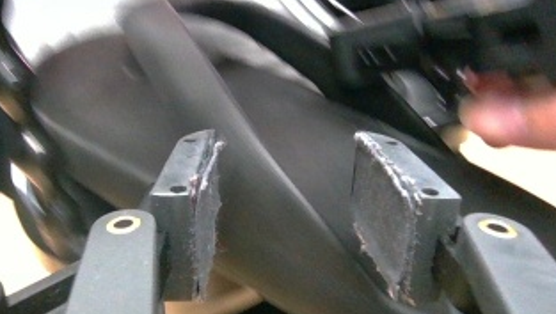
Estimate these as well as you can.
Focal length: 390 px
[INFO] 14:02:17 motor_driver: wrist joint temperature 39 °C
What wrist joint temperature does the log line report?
39 °C
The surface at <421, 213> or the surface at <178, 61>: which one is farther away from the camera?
The surface at <178, 61>.
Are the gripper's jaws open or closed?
They are open.
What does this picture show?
A two-jawed gripper with worn grey pads is held in front of a blurry, dark grey object with a long raised band across it, with part of a person's hand at the right.
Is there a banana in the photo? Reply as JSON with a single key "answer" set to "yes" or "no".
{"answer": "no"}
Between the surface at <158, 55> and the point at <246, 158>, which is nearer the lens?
The point at <246, 158>.
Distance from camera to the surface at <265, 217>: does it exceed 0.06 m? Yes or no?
Yes.
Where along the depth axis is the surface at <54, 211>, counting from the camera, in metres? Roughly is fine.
About 0.15 m.
